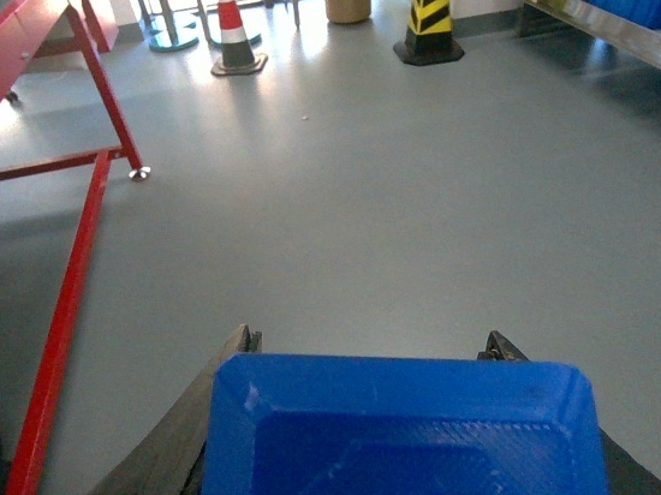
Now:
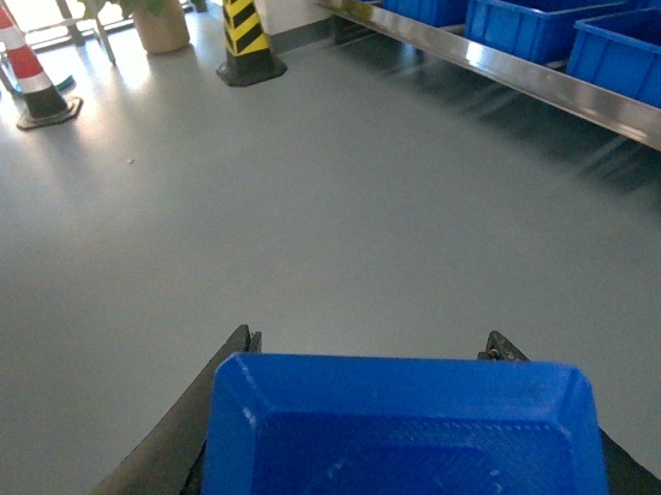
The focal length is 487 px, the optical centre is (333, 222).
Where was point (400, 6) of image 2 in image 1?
[611, 2]
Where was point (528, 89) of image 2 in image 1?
out of view
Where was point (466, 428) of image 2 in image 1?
on the gripper
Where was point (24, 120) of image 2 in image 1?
[217, 67]
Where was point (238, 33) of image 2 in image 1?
[425, 12]
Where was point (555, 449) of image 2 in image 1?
on the gripper
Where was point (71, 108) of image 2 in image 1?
[257, 63]
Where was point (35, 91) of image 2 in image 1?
[232, 43]
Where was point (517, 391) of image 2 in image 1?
on the gripper
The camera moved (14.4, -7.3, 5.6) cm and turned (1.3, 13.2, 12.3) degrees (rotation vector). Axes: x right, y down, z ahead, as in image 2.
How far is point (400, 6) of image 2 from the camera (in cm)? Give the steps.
Match in image 1: (611, 2)
Lens distortion: small
Corrected for the turn = (611, 2) rotated by (-1.3, -13.2, -12.3) degrees = (431, -5)
Disparity in x = 431 - 400 = 31 px
Pixels from centre = 431 - 333 = 98 px
Depth = (focal length * move right - pixels from centre * move ahead) / disparity = (487 * 14.4 - 98 * 5.6) / 31 = (7012.8 - 548.8) / 31 = 6464 / 31 = 208.5 cm
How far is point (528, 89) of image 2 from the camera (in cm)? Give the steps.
Match in image 1: out of view, so can't triangulate
Depth: about 162.5 cm
